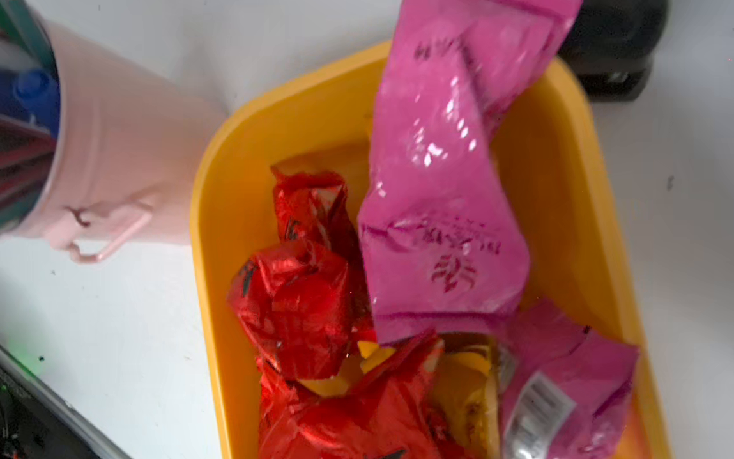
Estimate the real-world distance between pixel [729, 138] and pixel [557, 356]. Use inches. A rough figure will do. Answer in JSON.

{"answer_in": 5}

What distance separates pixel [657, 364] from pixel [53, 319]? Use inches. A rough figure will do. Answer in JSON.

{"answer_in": 15}

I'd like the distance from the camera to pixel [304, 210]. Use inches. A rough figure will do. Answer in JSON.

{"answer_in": 7}

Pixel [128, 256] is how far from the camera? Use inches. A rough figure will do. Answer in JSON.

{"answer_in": 11}

